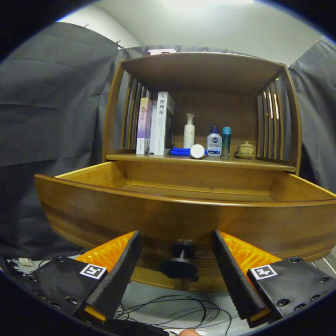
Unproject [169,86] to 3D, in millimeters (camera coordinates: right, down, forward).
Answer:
(1, -451, 641)

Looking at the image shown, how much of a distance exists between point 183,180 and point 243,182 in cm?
19.0

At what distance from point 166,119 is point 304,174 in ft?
3.520

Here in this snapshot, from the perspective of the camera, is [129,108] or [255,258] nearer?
[255,258]

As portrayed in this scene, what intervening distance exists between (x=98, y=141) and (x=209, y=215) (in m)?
0.977

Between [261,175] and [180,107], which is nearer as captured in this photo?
[261,175]

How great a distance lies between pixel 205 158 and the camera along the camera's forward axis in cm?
45.9

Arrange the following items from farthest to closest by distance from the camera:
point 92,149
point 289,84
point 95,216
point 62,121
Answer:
point 92,149, point 62,121, point 289,84, point 95,216

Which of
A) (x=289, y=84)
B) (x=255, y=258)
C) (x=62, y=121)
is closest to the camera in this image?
(x=255, y=258)

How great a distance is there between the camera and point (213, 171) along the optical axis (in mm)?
449

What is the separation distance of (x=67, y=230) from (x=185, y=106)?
738 millimetres

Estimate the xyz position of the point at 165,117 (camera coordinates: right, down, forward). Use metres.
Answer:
(-0.012, -0.209, 0.525)

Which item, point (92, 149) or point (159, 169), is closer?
point (159, 169)

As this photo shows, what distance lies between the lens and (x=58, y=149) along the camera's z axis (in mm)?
742

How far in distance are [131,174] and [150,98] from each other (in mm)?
482

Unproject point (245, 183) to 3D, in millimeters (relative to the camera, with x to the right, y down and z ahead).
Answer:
(240, 53, 432)

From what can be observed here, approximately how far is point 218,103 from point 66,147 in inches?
35.53

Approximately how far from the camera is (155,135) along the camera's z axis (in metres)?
0.536

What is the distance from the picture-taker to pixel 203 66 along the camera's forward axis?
42.6cm

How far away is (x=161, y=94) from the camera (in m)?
0.518

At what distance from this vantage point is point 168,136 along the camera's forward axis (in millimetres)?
588

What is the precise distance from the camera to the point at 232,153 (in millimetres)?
676

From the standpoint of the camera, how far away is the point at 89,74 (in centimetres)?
85.8
